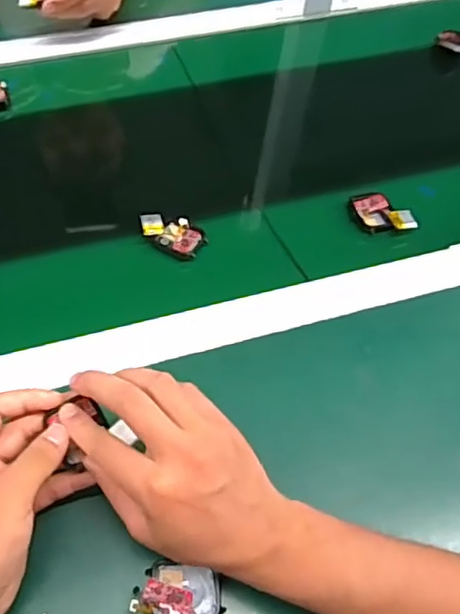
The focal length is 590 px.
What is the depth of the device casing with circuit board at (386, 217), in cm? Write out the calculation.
Opposite edges: (350, 215), (411, 212)
Actual size ≈ 5.8 cm
Size in pixels = √((411 − 350)² + (215 − 212)²) = 61 px
Distance from the camera = focal length × actual size ÷ size in pixels = 590 × 5.8 ÷ 61 = 56.1 cm
